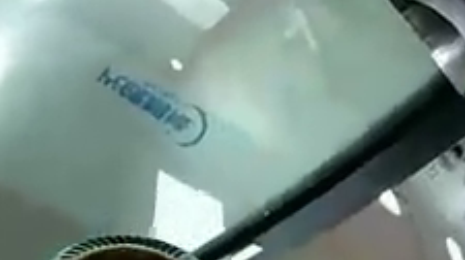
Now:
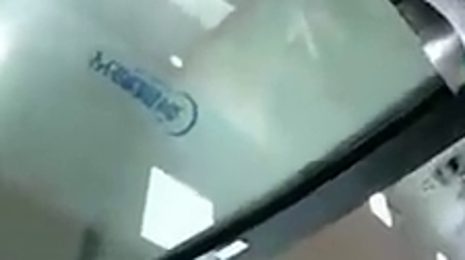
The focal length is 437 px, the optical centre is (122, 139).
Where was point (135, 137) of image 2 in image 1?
[142, 145]
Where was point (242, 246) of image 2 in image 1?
[257, 249]
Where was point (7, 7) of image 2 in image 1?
[5, 20]
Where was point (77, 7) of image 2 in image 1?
[77, 19]
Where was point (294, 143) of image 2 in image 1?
[301, 142]
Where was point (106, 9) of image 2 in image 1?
[107, 19]
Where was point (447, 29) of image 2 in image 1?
[453, 35]
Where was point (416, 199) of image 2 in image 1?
[422, 187]
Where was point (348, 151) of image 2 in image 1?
[356, 153]
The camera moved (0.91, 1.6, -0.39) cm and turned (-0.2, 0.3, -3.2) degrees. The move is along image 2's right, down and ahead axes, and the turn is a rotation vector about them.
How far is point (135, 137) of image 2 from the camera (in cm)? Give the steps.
Match in image 1: (142, 145)
Lens distortion: small
With the camera's turn undone = (142, 145) rotated by (0.2, -0.3, 3.2) degrees = (139, 145)
Disparity in y = 145 - 137 = 8 px, too small to triangulate
Estimated depth ~ 92.7 cm
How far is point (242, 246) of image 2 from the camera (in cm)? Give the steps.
Match in image 1: (257, 249)
Lens distortion: too large to triangulate
Estimated depth ~ 105.3 cm
